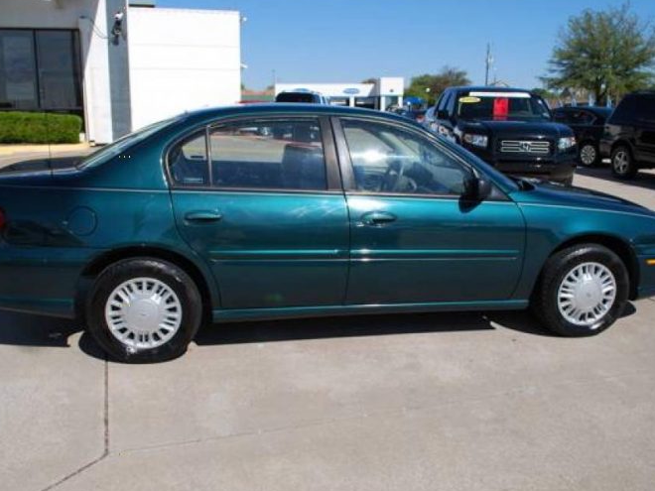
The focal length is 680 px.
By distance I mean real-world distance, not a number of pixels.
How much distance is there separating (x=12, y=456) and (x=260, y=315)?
1.69m

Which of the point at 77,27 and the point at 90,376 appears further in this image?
the point at 77,27

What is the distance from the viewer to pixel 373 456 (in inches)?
128

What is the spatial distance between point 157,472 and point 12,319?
254 cm

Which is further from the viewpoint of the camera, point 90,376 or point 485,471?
point 90,376

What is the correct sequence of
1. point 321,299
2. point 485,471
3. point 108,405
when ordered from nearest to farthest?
point 485,471 → point 108,405 → point 321,299

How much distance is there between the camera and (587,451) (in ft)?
10.9

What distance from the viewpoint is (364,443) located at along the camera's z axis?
337 cm

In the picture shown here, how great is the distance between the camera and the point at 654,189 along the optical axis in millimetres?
12590

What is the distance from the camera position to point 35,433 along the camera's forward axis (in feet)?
11.1

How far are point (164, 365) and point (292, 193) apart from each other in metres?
1.35

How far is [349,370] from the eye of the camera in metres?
4.22

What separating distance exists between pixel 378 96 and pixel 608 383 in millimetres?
58907

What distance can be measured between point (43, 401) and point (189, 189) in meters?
1.48

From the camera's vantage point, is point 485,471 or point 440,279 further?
point 440,279

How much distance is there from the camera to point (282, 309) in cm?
438

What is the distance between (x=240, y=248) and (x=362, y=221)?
0.79m

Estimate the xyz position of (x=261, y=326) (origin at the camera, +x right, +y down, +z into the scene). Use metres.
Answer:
(-0.48, 0.59, 4.93)

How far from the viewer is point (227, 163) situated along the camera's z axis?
433 cm

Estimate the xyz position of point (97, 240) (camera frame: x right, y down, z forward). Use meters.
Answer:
(-1.37, -0.03, 4.03)

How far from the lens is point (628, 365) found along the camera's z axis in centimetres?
440

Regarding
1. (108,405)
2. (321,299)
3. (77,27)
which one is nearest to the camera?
(108,405)

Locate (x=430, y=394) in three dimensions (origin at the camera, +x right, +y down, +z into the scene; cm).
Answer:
(60, 86, 392)
